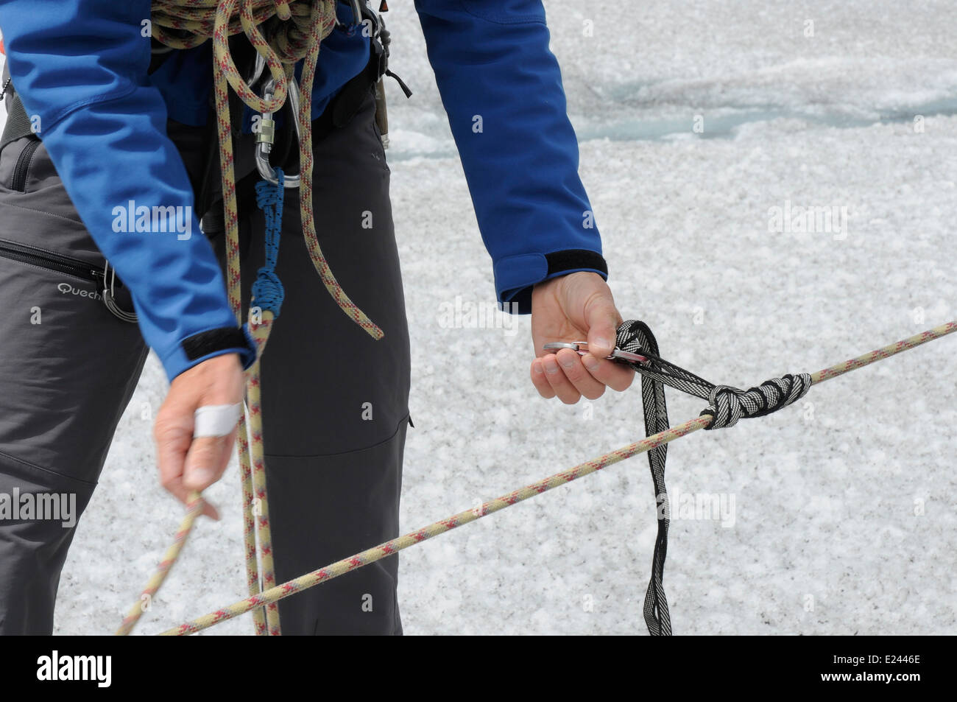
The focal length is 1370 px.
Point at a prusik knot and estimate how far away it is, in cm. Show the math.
Position in the image: (754, 399)
Opposite edges: (702, 414), (810, 382)
Span in the image = √((810 - 702)² + (414 - 382)²) = 113 px
Actual span ≈ 9.9 cm
Depth = focal length · actual span / span in the image = 1370 · 9.9 / 113 = 120.0 cm
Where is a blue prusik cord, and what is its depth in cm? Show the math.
Position in the image: (274, 228)
Opposite edges: (268, 310), (276, 169)
Span in the image = √((276 - 268)² + (310 - 169)²) = 141 px
Actual span ≈ 12.9 cm
Depth = focal length · actual span / span in the image = 1370 · 12.9 / 141 = 125.3 cm
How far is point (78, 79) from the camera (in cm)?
106.4
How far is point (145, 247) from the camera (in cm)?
105.9
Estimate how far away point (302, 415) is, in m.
1.36
